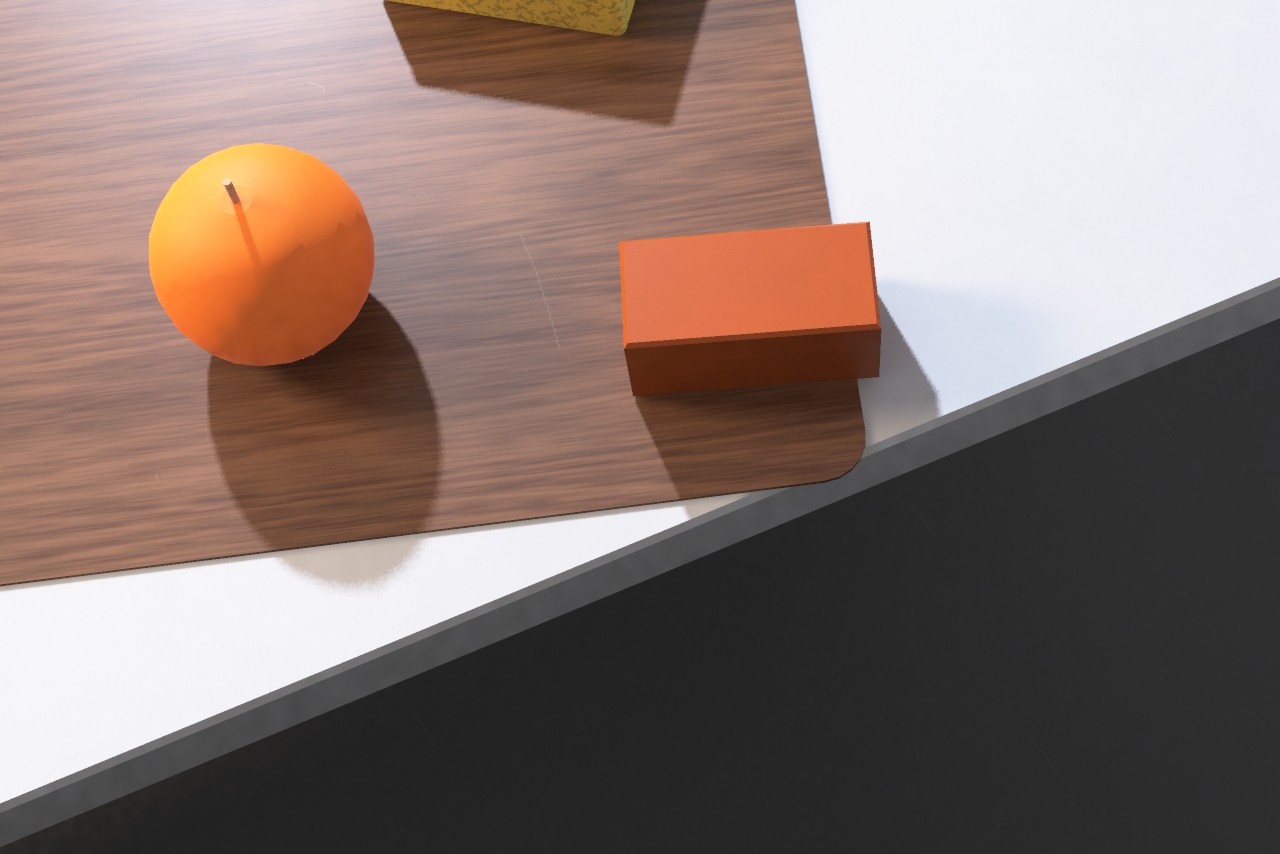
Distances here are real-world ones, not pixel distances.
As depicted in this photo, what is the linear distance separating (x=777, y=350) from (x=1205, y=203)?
15.2cm

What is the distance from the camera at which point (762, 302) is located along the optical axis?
606 mm

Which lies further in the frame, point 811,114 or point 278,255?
point 811,114

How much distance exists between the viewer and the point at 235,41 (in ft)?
2.32

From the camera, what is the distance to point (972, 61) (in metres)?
0.68

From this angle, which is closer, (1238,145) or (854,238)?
(854,238)

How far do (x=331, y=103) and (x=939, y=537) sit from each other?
2.789 feet

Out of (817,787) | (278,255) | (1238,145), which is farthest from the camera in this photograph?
(817,787)

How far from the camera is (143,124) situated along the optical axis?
69.5 cm

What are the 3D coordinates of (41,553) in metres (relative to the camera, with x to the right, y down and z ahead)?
(-0.184, 0.039, 0.627)

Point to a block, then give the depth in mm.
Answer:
(750, 309), 605 mm

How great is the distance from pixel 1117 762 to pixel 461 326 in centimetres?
85.8

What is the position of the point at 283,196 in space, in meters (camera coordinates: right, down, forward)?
(-0.105, -0.068, 0.603)

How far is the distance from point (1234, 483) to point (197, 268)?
102.4 cm

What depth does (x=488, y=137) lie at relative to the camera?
68.0 cm

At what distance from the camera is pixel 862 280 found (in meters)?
0.61

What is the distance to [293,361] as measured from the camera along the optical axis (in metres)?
0.63

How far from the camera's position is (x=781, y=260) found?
612 millimetres
